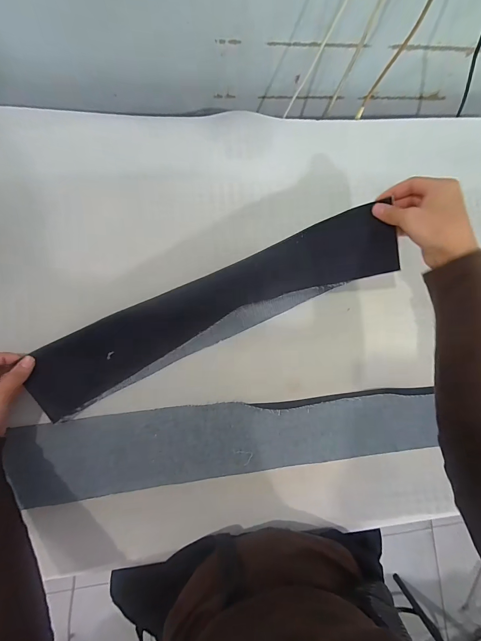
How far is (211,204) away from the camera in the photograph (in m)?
0.570

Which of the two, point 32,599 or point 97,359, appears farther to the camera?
point 97,359

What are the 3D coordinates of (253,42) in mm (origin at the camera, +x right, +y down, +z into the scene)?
(23, -495, 564)

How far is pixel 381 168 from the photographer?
0.609 metres

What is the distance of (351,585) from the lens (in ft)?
1.327

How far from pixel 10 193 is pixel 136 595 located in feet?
2.358

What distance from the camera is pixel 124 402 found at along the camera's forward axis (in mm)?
505

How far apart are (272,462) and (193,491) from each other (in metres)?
0.147

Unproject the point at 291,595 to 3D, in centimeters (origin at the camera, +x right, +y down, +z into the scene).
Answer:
(6.1, 32.9, 35.5)

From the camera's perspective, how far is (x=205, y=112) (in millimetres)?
690

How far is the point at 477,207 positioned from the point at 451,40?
1.029 feet

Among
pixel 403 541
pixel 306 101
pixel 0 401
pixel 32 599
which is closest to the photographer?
pixel 32 599

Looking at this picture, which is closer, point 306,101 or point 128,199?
point 128,199

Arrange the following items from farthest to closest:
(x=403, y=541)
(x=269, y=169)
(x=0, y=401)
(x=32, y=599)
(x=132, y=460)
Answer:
(x=403, y=541)
(x=269, y=169)
(x=132, y=460)
(x=0, y=401)
(x=32, y=599)

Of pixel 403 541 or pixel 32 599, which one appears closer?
pixel 32 599

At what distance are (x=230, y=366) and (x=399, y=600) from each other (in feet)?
4.747

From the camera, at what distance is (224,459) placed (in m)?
0.508

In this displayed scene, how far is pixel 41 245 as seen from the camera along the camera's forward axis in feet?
1.739

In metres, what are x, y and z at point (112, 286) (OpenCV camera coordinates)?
(-0.221, -0.058, 0.534)

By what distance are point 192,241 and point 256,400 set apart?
311 mm

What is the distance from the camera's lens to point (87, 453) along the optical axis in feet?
1.605

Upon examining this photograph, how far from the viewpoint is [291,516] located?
1.657 ft

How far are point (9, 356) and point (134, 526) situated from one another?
0.335 metres
